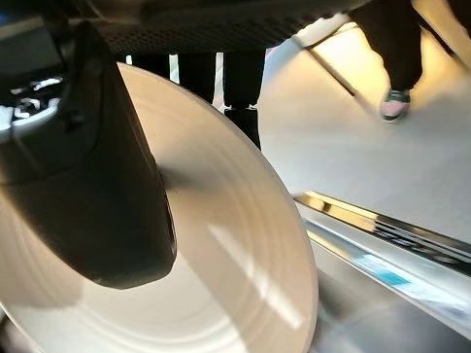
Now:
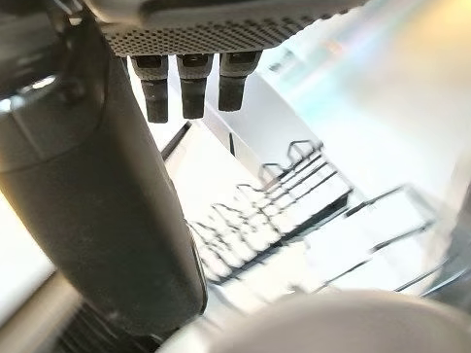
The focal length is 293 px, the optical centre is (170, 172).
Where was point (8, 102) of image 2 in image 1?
moved
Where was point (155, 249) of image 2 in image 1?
on the gripper
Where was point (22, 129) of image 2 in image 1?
on the gripper
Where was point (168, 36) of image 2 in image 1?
on the gripper
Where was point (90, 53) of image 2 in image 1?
on the gripper
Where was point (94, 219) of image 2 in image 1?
on the gripper
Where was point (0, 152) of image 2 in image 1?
on the gripper
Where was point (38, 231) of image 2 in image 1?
on the gripper
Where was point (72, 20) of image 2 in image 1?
on the gripper
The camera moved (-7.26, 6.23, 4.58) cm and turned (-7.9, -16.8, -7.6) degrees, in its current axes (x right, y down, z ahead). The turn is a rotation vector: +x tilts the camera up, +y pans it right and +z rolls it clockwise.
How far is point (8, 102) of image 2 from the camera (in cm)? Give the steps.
In image 1: it moved, so can't triangulate
Estimated depth ≈ 4.7 cm
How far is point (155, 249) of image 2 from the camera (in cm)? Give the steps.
In image 1: it moves with the camera, so can't triangulate
Estimated depth ≈ 7.2 cm
